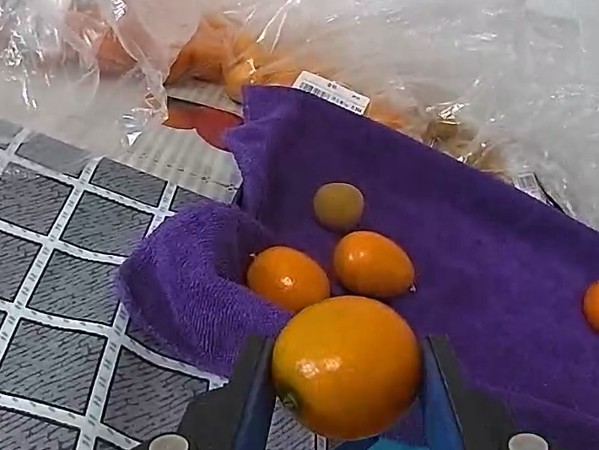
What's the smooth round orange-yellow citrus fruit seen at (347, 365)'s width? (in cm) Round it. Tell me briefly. Roughly 3 cm.
